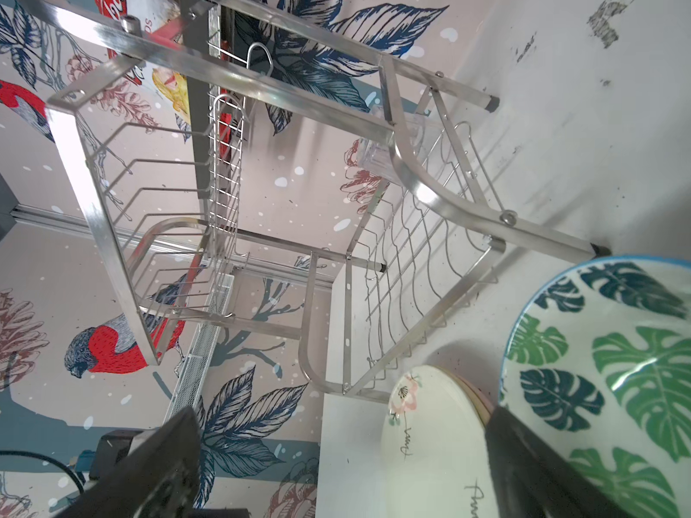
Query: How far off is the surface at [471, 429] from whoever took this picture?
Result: 0.233 m.
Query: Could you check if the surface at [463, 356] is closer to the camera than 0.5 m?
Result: Yes.
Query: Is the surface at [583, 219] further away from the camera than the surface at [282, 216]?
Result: No.
